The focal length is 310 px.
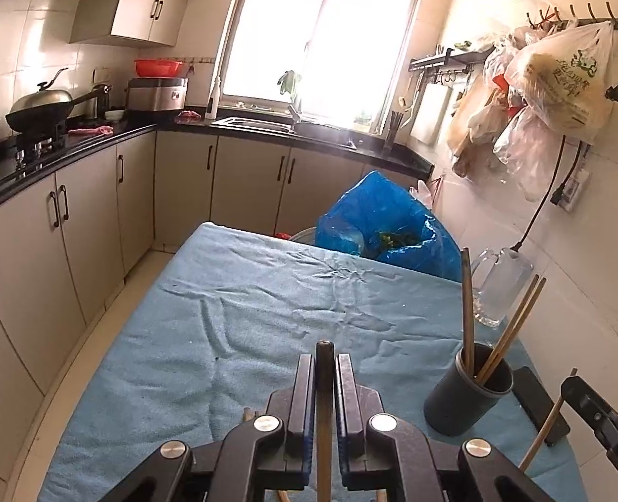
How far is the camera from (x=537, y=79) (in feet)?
1.466

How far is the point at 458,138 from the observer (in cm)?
100.7

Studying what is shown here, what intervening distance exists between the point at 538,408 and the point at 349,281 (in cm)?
42.0

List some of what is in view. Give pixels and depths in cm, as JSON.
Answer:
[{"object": "blue-cloth-covered worktop", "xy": [248, 310], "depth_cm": 43.3}, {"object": "dark-tipped wooden chopstick", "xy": [324, 453], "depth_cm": 10.6}]

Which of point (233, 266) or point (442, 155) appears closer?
point (233, 266)

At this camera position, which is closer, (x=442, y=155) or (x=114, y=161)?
(x=114, y=161)

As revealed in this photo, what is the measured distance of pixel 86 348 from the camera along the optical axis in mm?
1022

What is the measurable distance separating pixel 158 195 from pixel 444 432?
1710mm

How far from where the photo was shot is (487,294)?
1.761 ft

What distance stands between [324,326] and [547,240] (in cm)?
62.9

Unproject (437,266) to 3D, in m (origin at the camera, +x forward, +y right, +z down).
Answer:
(0.728, 0.327, 0.034)

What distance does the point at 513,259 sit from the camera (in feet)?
1.688

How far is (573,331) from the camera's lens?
1.513 feet

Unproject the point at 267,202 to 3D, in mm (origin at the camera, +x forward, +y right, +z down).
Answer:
(1572, -219, -254)

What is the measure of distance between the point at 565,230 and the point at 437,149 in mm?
985

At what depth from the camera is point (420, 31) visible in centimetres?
152.5

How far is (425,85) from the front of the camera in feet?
5.094

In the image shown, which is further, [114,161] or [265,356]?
[114,161]
